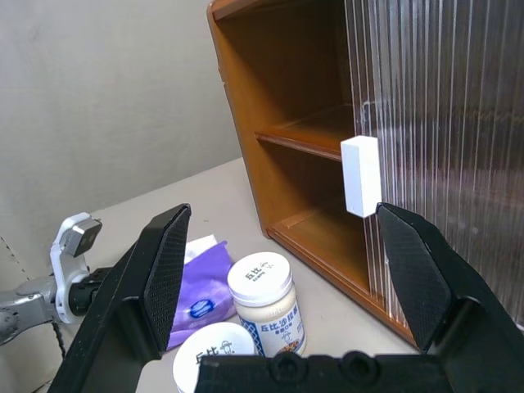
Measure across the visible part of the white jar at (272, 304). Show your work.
Real size ≈ 4.8 cm
Edges: (237, 313), (296, 299)
Apparent size = √((296 − 237)² + (313 − 299)²) = 61 px
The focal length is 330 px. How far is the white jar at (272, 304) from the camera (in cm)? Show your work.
Distance from the camera = focal length × real size / apparent size = 330 × 4.8 / 61 = 26.0 cm
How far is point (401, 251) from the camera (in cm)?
9.2
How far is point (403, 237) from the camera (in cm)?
9.1
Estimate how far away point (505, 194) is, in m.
0.162
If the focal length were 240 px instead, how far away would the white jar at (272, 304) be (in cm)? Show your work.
Distance from the camera = focal length × real size / apparent size = 240 × 4.8 / 61 = 18.9 cm
